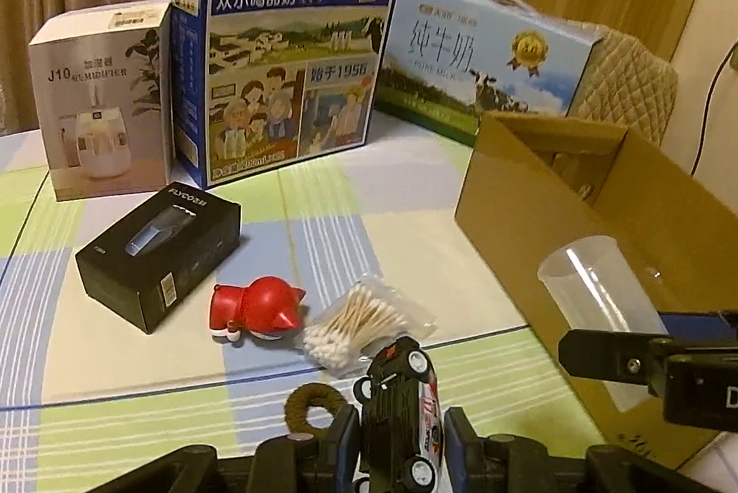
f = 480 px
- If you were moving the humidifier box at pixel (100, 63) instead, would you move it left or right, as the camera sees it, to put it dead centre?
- right
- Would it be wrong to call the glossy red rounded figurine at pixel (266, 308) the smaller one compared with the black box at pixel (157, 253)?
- no
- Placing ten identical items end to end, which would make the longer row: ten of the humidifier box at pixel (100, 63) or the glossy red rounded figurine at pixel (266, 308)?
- the humidifier box
